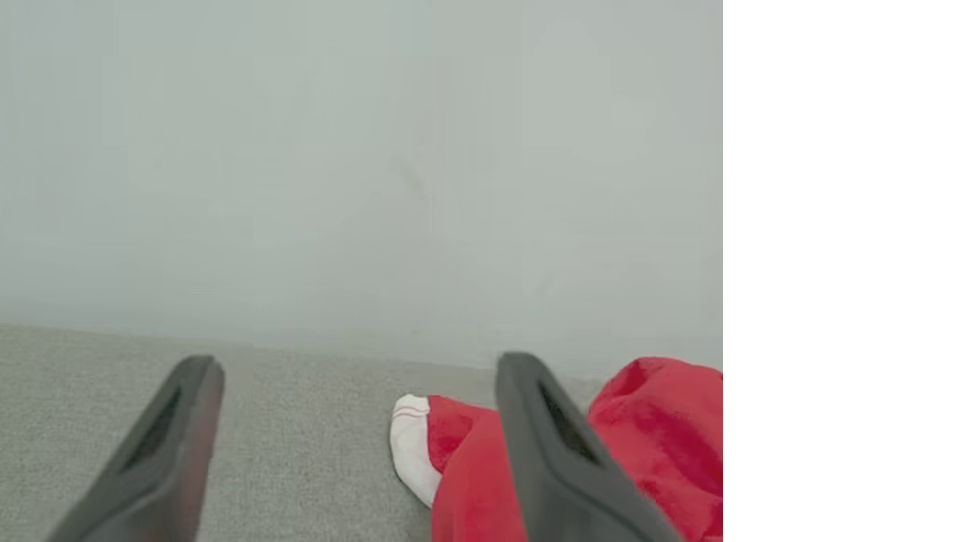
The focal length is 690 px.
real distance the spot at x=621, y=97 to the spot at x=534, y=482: 60.5cm
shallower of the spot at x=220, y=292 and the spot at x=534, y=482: the spot at x=534, y=482
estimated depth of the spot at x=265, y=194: 61.4cm
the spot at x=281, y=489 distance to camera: 32.1cm
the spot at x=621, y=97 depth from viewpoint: 62.2cm
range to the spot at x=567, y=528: 7.8cm
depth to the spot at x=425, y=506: 32.6cm
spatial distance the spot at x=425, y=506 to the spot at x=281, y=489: 6.8cm
